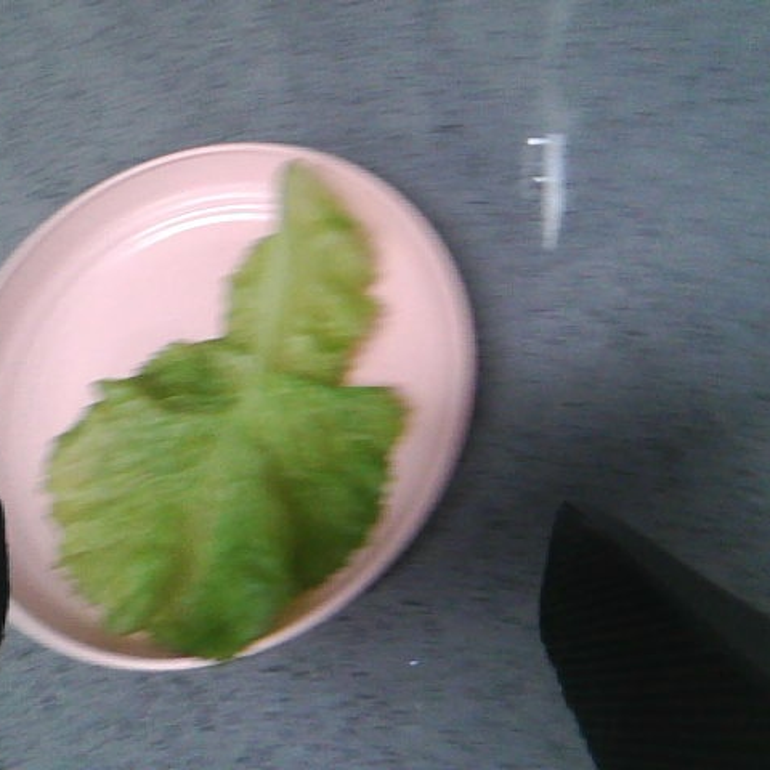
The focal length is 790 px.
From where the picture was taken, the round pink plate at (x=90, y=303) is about 33.8 centimeters away.
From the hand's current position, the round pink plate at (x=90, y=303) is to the left.
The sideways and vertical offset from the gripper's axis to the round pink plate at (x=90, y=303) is 7.9 centimeters left and 2.7 centimeters down.
